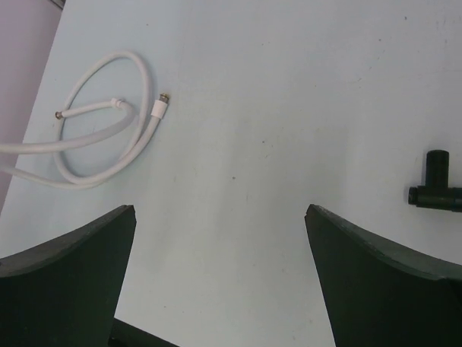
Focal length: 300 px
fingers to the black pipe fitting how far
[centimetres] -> Distance from the fingertips to the black pipe fitting: 26.3 cm.
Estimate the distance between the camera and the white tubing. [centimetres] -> The distance between the lens and the white tubing is 53.5 cm.
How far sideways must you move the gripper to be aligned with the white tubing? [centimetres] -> In the left-right direction, the white tubing is displaced from the claw by 14.6 cm left.
